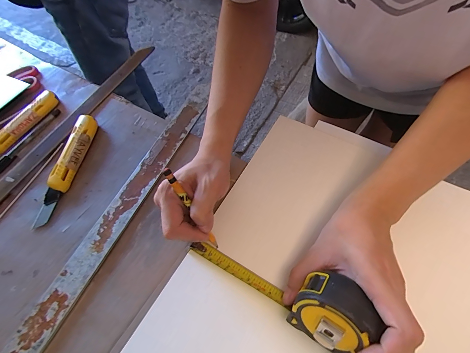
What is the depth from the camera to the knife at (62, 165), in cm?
37.0
